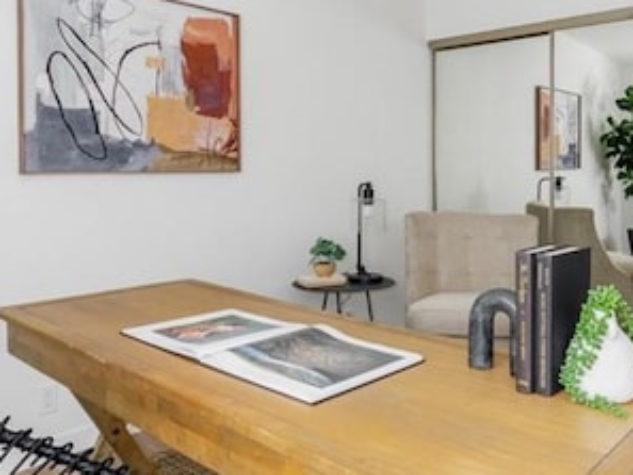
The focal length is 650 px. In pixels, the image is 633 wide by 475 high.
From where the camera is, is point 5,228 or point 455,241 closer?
point 5,228

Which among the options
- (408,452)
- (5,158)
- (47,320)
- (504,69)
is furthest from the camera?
(504,69)

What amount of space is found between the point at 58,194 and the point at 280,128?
123cm

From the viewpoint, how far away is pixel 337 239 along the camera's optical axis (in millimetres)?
3792

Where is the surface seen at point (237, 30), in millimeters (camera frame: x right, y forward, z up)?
(-392, 3160, 1037)

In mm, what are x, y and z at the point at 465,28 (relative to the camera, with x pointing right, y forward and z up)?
(978, 4092, 1371)

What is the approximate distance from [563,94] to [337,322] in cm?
264

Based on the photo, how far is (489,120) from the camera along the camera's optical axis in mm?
4062

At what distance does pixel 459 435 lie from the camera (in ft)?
3.40

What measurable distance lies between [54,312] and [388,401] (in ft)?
3.73

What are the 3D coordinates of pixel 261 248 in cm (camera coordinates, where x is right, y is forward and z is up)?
(-28, 339, -5)

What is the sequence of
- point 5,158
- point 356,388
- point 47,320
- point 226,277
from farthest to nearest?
point 226,277 → point 5,158 → point 47,320 → point 356,388

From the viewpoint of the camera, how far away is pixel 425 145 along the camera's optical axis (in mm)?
4364

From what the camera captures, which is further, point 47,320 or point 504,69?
point 504,69

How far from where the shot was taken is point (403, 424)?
1076 millimetres

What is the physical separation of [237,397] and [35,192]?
1749mm

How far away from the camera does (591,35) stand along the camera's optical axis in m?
3.55

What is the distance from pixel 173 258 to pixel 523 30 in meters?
2.49

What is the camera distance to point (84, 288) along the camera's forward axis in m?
2.75

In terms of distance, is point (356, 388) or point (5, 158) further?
point (5, 158)

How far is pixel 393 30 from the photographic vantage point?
13.3 ft

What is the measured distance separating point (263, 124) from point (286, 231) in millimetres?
588

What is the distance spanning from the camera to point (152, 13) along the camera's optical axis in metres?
2.84
